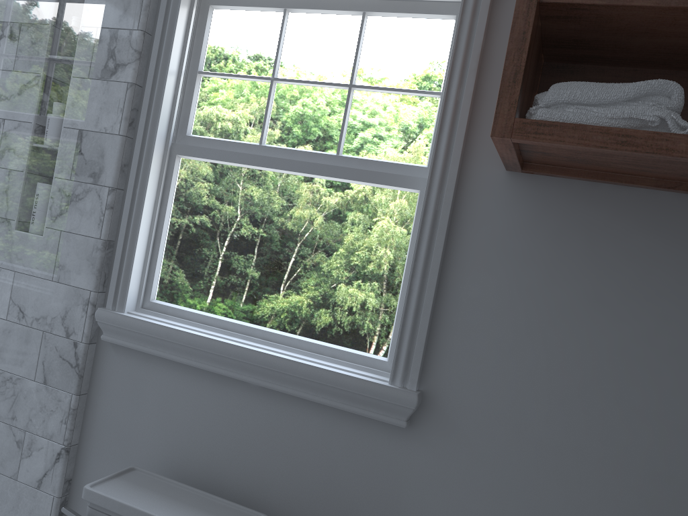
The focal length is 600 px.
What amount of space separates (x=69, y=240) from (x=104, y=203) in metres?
2.99

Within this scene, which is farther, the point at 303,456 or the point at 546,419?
the point at 303,456

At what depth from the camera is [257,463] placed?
1657 mm

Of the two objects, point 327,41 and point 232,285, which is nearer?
point 232,285

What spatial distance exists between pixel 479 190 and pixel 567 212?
0.70 ft

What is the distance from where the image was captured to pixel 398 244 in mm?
13960

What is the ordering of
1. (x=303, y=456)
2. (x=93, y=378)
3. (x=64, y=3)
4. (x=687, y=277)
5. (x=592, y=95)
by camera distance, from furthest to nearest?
(x=64, y=3), (x=93, y=378), (x=303, y=456), (x=687, y=277), (x=592, y=95)

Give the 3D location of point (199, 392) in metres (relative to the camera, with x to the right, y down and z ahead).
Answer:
(-0.42, 0.39, 1.73)

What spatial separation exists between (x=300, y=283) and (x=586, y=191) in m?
12.6

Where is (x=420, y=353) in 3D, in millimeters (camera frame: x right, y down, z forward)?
(191, 238, 1489)

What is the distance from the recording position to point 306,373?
1566mm

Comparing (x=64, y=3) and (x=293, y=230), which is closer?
(x=64, y=3)

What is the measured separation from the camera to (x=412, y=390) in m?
1.49

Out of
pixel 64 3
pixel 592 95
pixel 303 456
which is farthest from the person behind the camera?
pixel 64 3

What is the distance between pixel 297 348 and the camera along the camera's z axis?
1.67 metres

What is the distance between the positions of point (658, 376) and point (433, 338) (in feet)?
1.68

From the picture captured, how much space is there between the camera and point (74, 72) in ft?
16.1

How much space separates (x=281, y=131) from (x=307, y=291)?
3.95 metres

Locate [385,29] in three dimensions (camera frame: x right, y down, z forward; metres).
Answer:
(1.04, -5.67, 14.82)

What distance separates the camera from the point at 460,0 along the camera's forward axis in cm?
155

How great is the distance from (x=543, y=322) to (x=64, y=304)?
12.6 ft

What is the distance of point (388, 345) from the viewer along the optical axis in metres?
13.6

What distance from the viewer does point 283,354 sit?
5.35 ft
